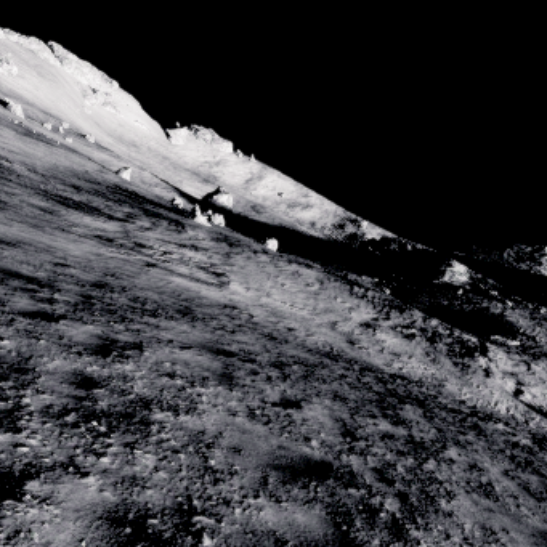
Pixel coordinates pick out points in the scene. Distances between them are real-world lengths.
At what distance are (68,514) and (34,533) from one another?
0.33 meters

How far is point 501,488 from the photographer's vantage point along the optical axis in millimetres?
9568

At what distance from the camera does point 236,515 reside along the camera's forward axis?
4.43m

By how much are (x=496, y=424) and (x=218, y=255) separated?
14412 mm

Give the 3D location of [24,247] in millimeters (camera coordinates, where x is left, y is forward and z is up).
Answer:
(5441, 11020, 588)

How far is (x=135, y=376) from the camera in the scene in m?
6.56

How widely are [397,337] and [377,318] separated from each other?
6.83 ft

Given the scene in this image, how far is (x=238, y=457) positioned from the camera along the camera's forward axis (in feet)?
18.3

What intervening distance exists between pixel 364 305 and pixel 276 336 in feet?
49.2

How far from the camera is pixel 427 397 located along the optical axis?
55.4 ft

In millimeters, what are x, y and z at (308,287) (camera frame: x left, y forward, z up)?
(-1842, 27791, -668)

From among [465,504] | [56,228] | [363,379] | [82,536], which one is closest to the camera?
[82,536]

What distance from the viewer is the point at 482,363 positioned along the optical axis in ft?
90.6

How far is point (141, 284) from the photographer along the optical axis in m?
13.2

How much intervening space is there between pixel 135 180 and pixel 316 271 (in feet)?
130

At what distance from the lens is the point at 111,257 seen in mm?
15358

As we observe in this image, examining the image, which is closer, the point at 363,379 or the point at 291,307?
the point at 363,379

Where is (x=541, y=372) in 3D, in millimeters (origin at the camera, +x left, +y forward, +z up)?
(-15554, 31222, -5637)

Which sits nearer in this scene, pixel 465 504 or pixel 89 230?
pixel 465 504

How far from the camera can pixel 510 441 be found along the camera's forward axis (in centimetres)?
1528

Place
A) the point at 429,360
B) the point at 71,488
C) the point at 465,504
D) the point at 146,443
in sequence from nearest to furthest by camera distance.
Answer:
1. the point at 71,488
2. the point at 146,443
3. the point at 465,504
4. the point at 429,360

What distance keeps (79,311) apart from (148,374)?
2141mm

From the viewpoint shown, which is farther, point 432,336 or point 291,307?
point 432,336
